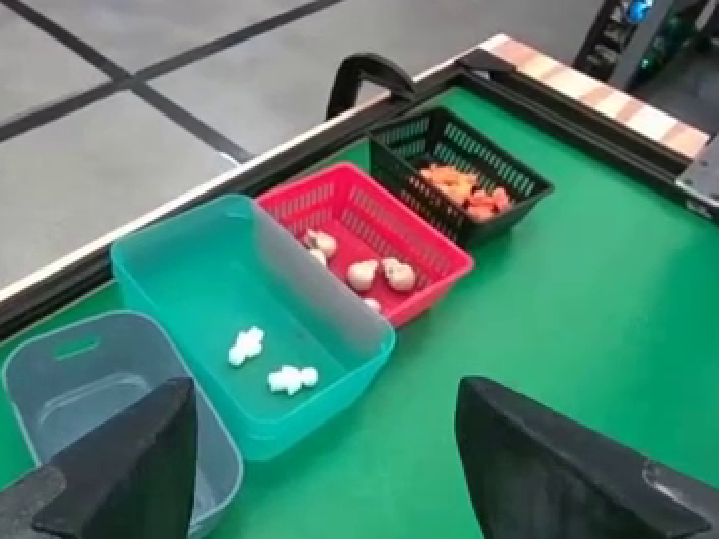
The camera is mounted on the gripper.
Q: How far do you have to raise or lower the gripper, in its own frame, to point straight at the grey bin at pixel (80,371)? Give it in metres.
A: 0.145 metres down
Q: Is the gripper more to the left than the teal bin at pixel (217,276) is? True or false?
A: false
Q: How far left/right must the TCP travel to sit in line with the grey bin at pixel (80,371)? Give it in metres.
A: 0.139 metres left
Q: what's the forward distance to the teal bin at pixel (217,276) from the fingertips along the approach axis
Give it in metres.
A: 0.425 metres
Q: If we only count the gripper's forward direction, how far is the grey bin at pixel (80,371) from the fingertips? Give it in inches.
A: 12.0 inches
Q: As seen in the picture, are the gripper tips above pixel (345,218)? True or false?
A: false
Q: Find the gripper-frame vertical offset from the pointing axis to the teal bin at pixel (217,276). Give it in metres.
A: 0.116 metres down
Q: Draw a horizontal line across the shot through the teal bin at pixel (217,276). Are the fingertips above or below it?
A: below
